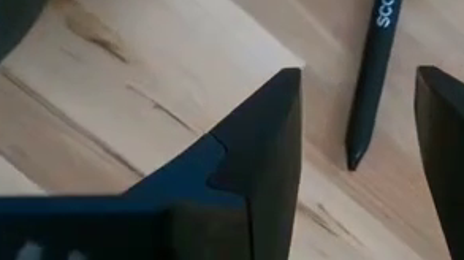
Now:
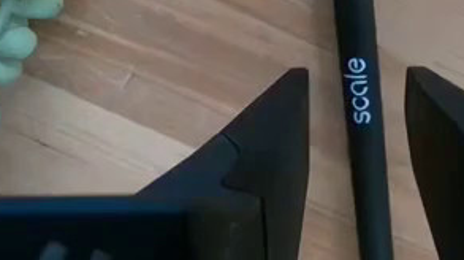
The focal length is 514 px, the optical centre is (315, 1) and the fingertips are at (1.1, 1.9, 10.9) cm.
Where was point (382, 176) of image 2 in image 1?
[383, 71]
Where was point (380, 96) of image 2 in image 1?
[399, 11]
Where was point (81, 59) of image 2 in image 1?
out of view
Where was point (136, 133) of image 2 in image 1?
out of view
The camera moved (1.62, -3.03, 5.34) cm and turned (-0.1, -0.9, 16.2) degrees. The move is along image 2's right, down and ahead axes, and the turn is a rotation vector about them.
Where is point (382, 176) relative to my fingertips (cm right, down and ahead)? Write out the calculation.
Same point in image 1: (383, 71)
Lens distortion: small
Without the rotation = (383, 71) rotated by (0.1, 0.9, -16.2) degrees = (408, 47)
Parallax in y = 47 − 176 = -129 px
Pixels from centre = 47 − 1 = 46 px
Depth = (focal length × move down − pixels from centre × move ahead) / parallax = (514 × (-3.03) − 46 × 5.34) / (-129) = (-1557.42 − 245.64) / (-129) = -1803.06 / (-129) = 14.0 cm
Right of the camera = (x − centre x) × depth / focal length = (382 − 315) × 14.0 / 514 = 1.8 cm
Down from the camera = (y − centre y) × depth / focal length = (176 − 1) × 14.0 / 514 = 4.8 cm
From the fingertips = (right, down, depth) − fingertips = (1.8, 4.8, 14.0) − (1.1, 1.9, 10.9) = (0.7, 2.9, 3.1) cm
Would closing now pinch that exact spot? no
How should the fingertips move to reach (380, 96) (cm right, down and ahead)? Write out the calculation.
Same point in image 1: (399, 11)
Lens distortion: small
Without the rotation = (399, 11) rotated by (0.1, 0.9, -16.2) degrees = (407, -15)
Parallax in y = -15 − 96 = -111 px
Pixels from centre = -15 − 1 = -16 px
Depth = (focal length × move down − pixels from centre × move ahead) / parallax = (514 × (-3.03) − (-16) × 5.34) / (-111) = (-1557.42 − (-85.44)) / (-111) = -1471.98 / (-111) = 13.3 cm
Right of the camera = (x − centre x) × depth / focal length = (380 − 315) × 13.3 / 514 = 1.7 cm
Down from the camera = (y − centre y) × depth / focal length = (96 − 1) × 13.3 / 514 = 2.5 cm
From the fingertips = (right, down, depth) − fingertips = (1.7, 2.5, 13.3) − (1.1, 1.9, 10.9) = (0.6, 0.6, 2.4) cm
Would closing now pinch that exact spot? no
